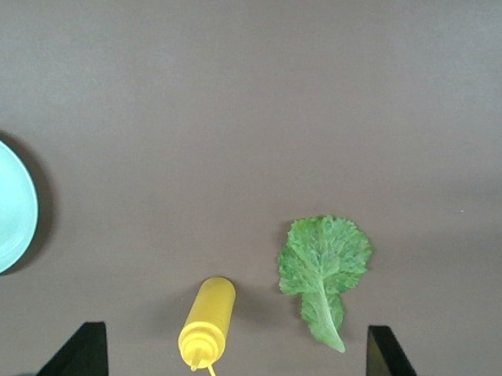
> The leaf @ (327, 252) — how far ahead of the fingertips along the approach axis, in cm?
38.1 cm or so.
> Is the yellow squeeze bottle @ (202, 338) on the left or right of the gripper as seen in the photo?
Left, that's it.
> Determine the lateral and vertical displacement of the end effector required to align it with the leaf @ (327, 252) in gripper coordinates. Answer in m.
The in-plane displacement from the gripper axis to the leaf @ (327, 252) amounts to 0.086 m right and 0.081 m down.
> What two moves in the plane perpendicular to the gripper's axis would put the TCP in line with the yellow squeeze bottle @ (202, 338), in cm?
It's 5.3 cm left and 13.1 cm down in the gripper's frame.
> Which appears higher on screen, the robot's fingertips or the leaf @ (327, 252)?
In the photo, the leaf @ (327, 252) appears higher than the robot's fingertips.
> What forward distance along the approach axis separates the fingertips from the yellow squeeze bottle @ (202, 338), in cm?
It's 25.5 cm.
